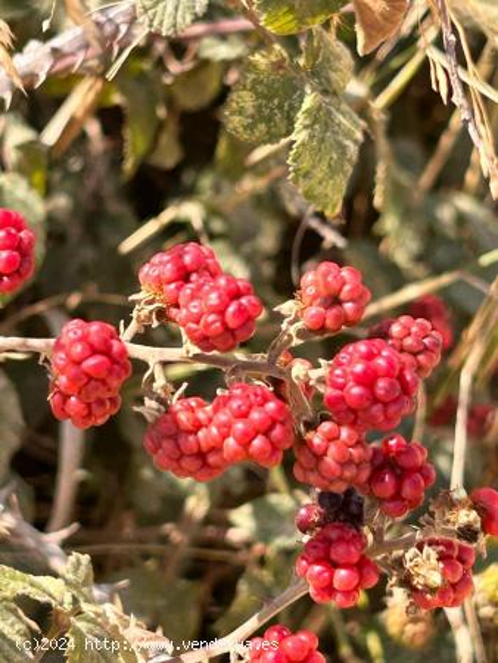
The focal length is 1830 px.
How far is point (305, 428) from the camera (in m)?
0.297
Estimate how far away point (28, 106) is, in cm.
43.5
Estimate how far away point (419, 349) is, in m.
0.297
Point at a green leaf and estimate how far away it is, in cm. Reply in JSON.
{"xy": [324, 151], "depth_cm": 34.2}
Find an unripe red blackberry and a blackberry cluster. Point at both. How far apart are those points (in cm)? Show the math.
Unripe red blackberry: pixel (87, 373), depth ≈ 28.9 cm
Blackberry cluster: pixel (221, 432), depth ≈ 29.2 cm
Difference in the image plane ≈ 2.3 cm
Depth difference = 29.2 − 28.9 = 0.3 cm
Straight-line distance = √(difference in the image plane² + depth difference²) = √(2.3² + 0.3²) = 2.3 cm
